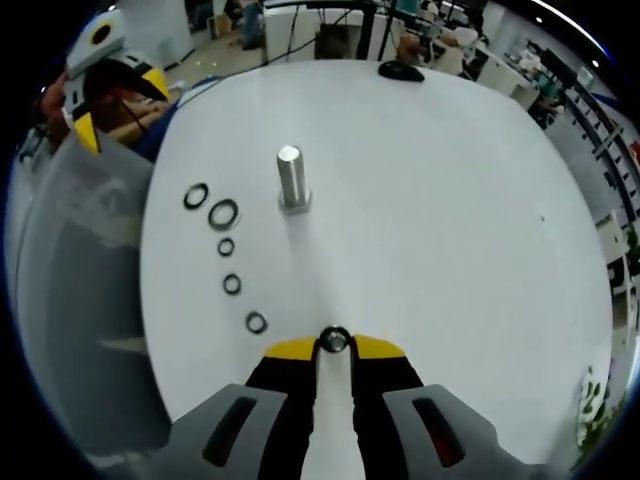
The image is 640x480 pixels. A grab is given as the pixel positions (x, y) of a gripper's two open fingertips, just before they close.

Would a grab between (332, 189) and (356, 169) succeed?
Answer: No

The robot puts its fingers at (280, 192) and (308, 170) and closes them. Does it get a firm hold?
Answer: Yes

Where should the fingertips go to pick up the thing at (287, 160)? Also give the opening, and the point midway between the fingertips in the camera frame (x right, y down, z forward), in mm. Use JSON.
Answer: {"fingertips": [[259, 190], [324, 169]], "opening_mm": 57, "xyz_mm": [-29, -53, 168]}

